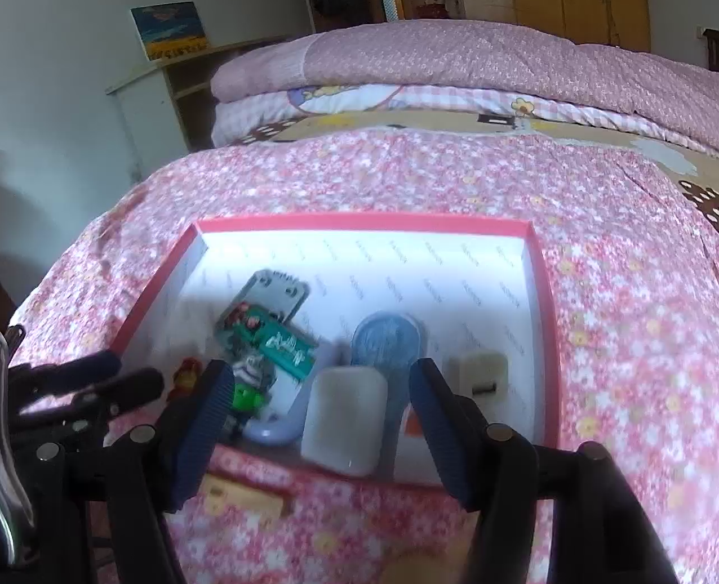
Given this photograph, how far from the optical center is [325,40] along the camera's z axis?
0.668 m

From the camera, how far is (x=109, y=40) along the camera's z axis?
0.963 m

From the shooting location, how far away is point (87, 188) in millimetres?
1098

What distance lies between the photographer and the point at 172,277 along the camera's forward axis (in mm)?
263

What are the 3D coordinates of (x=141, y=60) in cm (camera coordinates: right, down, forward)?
(-104.8, -114.6, 117.3)

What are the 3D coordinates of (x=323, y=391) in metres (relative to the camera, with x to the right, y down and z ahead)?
(-0.017, 0.050, 0.168)

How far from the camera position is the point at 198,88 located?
118.5 centimetres

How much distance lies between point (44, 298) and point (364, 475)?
415 millimetres

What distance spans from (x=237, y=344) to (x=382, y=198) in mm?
214

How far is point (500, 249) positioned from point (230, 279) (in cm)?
21.2

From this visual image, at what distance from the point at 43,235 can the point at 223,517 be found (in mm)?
1440

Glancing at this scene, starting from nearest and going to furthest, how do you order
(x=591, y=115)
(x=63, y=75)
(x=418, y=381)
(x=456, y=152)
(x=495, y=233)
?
(x=418, y=381) → (x=495, y=233) → (x=456, y=152) → (x=591, y=115) → (x=63, y=75)

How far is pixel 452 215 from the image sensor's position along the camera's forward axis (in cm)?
23.3

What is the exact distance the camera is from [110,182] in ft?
3.953

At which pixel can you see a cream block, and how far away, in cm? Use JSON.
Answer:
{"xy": [478, 373], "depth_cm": 15.0}

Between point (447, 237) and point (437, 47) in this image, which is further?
point (437, 47)

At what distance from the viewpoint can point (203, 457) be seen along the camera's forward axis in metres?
0.078

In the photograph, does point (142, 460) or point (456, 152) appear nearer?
point (142, 460)

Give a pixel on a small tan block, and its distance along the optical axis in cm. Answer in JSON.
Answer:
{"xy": [247, 503], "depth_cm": 15.2}
